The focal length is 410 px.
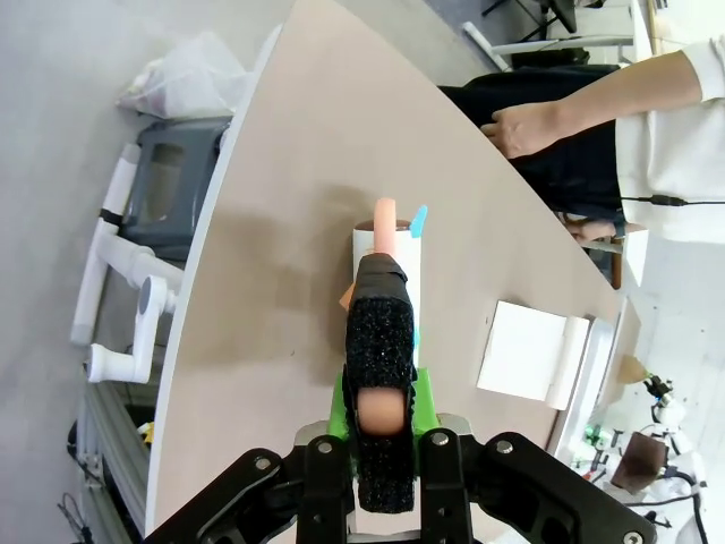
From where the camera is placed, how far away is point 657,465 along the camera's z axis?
79.0cm

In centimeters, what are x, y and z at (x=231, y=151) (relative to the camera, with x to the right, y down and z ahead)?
(-7.3, -7.4, 19.8)

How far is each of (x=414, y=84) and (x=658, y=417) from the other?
2402 millimetres

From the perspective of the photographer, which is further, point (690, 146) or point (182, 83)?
point (182, 83)

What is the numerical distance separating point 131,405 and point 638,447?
46.00 inches

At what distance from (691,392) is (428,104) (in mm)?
4212

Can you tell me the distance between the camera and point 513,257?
0.46 metres

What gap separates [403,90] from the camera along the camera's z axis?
277mm

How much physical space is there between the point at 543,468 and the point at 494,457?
1.4cm

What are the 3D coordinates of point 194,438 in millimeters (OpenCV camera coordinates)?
(-102, 83, 211)

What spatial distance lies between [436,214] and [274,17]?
112.4 cm

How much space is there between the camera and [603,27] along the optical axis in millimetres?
2044

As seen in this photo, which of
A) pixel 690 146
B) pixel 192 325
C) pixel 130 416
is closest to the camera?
pixel 192 325

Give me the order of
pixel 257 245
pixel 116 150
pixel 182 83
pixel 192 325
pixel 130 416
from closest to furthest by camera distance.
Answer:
pixel 192 325, pixel 257 245, pixel 130 416, pixel 182 83, pixel 116 150

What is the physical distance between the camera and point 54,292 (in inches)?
30.81

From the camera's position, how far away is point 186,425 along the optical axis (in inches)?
8.15

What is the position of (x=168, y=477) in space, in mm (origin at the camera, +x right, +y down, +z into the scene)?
(-117, 107, 201)

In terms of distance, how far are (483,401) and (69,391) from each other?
0.98 m

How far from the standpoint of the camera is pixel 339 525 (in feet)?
0.26

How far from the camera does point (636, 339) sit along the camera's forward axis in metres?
2.61

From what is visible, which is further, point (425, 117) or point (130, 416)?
point (130, 416)

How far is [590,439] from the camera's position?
214.1cm

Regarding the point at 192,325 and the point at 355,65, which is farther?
the point at 355,65
